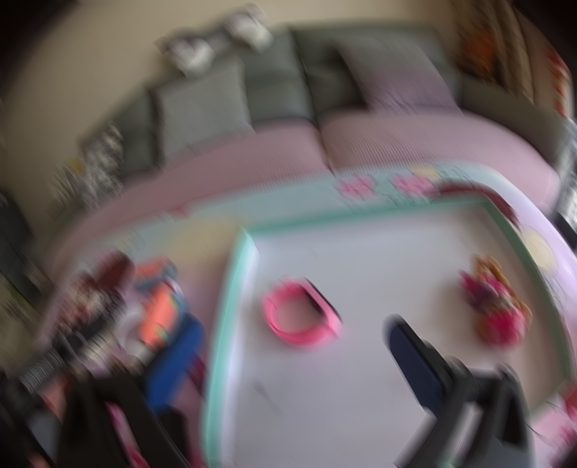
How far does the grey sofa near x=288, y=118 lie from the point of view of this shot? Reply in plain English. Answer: Close to 77.5 centimeters.
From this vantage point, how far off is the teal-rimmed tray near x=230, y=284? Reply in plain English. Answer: 19.6 centimeters from the camera.
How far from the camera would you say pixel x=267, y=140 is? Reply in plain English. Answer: Roughly 58.5 centimeters.
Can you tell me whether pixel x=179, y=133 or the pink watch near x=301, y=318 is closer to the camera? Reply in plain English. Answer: I'd say the pink watch near x=301, y=318.
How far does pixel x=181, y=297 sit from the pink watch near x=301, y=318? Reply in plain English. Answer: Somewhere around 13.5 centimeters.
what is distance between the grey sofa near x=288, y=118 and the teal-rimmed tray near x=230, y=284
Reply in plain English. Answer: 81.6 centimeters or so.
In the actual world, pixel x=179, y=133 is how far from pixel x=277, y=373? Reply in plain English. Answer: 87.4 centimeters
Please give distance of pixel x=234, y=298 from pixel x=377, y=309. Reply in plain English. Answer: About 12.5 centimeters, straight-line.
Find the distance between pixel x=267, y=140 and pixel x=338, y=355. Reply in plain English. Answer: Approximately 60.4 centimeters.
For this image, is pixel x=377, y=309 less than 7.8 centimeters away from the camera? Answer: Nope.
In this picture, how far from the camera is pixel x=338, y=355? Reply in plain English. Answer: Its depth is about 15.5 centimeters.
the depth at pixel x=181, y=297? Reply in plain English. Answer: Its depth is about 22.0 centimeters.
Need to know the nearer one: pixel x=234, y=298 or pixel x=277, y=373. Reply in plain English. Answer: Pixel x=277, y=373, I think.
